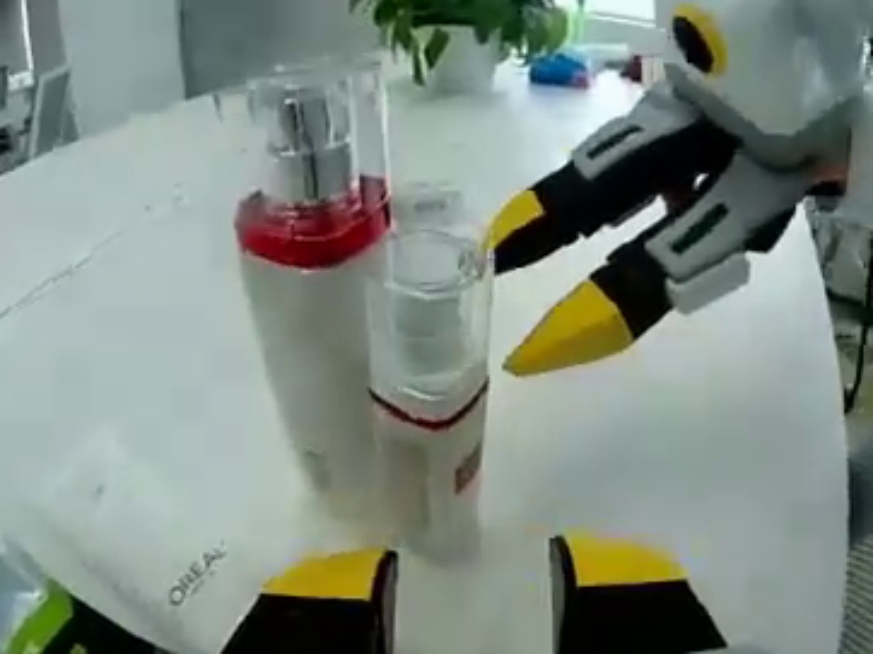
Which side of the photo, top or bottom, should a crop start from so that the taller white bottle located at [312, 223] disappears before the potted plant? Answer: bottom
At a constant speed, which of the small bottle located at [430, 288] or the potted plant would the camera reach sooner if heading straight for it? Answer: the small bottle
Would the potted plant need a longer hook than the small bottle located at [430, 288] to pull it in to the camera? Answer: yes
If I stand where the camera is, which way do I move my hand to go from the potted plant to the taller white bottle located at [312, 223], left or right? Answer: left
Sorting by position in the frame with the highest in the image listed first, which of the potted plant or the small bottle located at [430, 288] comes first? Answer: the potted plant
